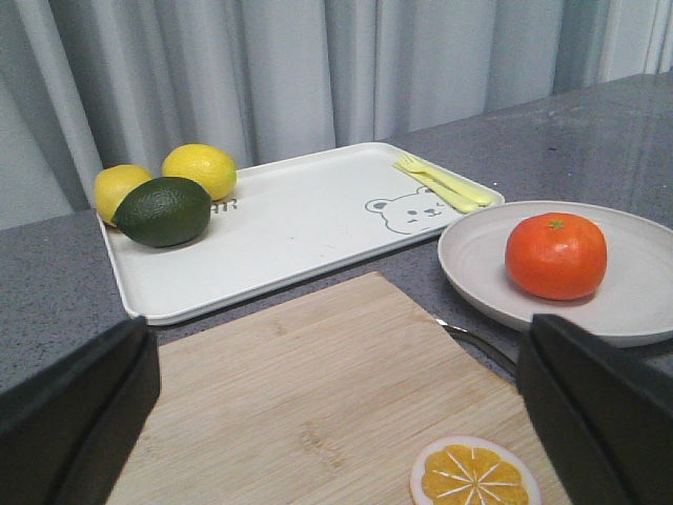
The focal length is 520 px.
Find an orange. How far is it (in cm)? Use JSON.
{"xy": [557, 249], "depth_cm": 37.6}
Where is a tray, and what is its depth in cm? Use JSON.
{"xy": [300, 218], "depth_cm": 52.7}
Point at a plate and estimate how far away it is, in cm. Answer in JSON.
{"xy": [629, 312], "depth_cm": 38.1}
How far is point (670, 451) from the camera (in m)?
0.066
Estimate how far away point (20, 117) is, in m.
0.524
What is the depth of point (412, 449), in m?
0.265
